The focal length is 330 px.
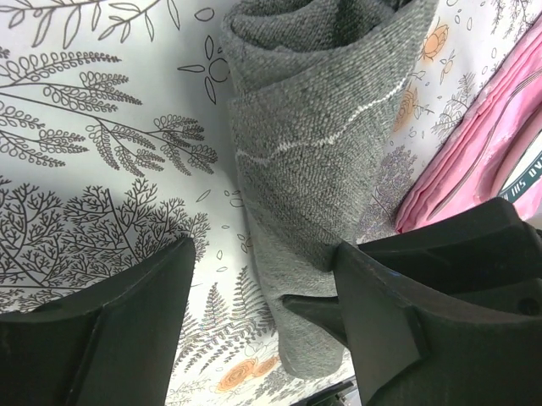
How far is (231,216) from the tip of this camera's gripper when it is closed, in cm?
2.1

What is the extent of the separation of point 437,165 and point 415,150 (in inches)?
1.58

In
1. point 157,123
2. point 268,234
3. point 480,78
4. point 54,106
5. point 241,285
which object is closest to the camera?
point 54,106

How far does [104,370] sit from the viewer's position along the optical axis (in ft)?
0.226

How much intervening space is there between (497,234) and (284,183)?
4.81 inches

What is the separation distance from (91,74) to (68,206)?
44 millimetres

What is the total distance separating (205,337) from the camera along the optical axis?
0.689 feet

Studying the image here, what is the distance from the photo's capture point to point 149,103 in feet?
0.341

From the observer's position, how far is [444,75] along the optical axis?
203 millimetres

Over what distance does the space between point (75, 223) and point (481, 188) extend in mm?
435

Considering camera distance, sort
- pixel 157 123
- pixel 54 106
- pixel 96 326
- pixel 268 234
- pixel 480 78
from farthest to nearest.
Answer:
1. pixel 480 78
2. pixel 268 234
3. pixel 157 123
4. pixel 54 106
5. pixel 96 326

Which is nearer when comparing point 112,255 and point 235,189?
point 112,255

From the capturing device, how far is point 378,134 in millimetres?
108

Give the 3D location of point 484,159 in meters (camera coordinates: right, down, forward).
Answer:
(0.231, -0.049, 0.345)

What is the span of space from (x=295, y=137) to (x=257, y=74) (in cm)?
2.1

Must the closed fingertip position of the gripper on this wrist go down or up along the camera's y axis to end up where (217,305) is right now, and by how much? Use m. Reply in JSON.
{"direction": "down", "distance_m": 0.041}

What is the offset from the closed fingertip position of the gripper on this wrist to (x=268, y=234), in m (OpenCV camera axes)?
(0.003, -0.006, -0.007)

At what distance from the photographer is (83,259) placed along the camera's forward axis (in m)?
0.122

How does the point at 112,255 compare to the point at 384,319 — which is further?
the point at 112,255

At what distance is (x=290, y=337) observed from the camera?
0.214 metres

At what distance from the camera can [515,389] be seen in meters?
0.046

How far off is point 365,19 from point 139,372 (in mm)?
117

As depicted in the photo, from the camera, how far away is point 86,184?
107 millimetres

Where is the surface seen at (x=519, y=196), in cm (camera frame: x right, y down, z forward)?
(36.4, -1.3, 46.8)

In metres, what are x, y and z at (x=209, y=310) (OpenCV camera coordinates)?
(-0.032, 0.062, 0.195)

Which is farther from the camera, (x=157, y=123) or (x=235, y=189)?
(x=235, y=189)

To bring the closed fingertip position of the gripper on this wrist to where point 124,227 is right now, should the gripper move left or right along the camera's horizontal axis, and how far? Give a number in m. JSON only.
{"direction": "left", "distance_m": 0.051}
